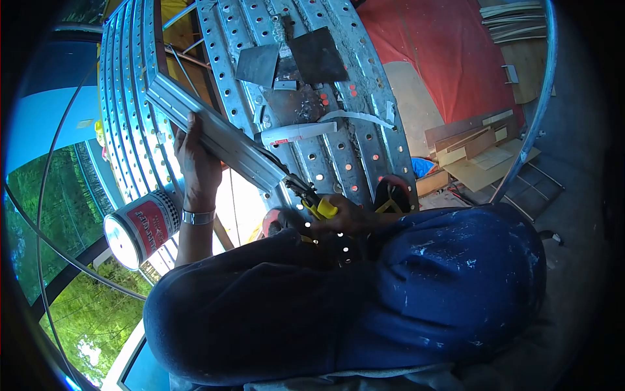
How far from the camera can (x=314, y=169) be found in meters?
0.46

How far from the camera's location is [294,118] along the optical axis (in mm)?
419

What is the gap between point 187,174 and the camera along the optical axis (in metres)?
0.24

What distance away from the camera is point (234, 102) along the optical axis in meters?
0.41

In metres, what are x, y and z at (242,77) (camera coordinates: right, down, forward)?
(-0.169, -0.275, 0.392)

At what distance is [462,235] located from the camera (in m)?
0.12

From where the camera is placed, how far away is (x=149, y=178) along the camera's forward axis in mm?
478

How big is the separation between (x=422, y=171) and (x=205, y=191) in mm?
3419

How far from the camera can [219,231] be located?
1.792ft

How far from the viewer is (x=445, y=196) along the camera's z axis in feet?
10.02

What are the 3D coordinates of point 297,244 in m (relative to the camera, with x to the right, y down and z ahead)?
(-0.031, 0.097, 0.372)

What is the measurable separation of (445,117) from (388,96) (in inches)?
127.92

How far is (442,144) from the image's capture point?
2788 mm

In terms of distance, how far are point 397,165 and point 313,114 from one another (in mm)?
230

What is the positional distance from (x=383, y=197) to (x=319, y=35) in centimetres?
41.0

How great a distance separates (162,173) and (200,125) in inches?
15.05

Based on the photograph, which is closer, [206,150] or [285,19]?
[206,150]

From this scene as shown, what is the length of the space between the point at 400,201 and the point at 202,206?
0.41 meters

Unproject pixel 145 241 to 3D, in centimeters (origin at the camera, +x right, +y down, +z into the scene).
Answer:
(-41.5, 11.7, 35.2)
